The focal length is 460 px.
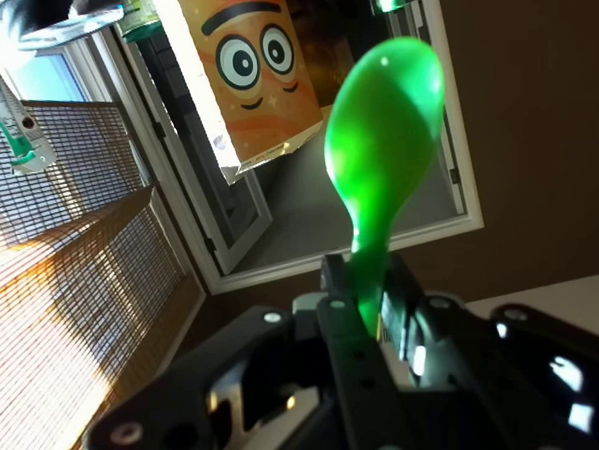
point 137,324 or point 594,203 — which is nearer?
point 137,324

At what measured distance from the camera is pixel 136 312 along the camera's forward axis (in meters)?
1.78

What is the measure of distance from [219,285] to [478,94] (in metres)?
1.59

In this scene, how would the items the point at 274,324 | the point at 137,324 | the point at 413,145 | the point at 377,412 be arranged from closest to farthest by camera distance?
the point at 377,412 < the point at 274,324 < the point at 413,145 < the point at 137,324

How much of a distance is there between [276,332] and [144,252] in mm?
1906

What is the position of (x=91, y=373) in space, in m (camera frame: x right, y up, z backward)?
(-0.685, -0.488, -1.477)

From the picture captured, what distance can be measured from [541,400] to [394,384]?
1.02 inches

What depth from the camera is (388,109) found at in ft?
0.43

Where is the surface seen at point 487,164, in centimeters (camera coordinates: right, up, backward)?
(80.8, 25.9, -200.5)

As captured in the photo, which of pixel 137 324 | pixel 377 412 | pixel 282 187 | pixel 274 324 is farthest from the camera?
pixel 282 187

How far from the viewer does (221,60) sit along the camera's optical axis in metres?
0.64

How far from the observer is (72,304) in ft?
4.72

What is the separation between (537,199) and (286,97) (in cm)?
169.1

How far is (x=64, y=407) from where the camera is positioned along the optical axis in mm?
1344

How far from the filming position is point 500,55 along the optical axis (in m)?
1.79

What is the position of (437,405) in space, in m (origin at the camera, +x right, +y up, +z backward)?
(0.027, -0.036, -0.092)

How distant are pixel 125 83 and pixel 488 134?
4.925ft

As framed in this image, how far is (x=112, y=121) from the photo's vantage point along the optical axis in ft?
5.95

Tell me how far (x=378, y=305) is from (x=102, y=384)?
1.62m

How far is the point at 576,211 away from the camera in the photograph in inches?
81.51

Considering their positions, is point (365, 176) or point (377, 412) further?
point (365, 176)

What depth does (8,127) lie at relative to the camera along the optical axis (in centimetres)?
67.5
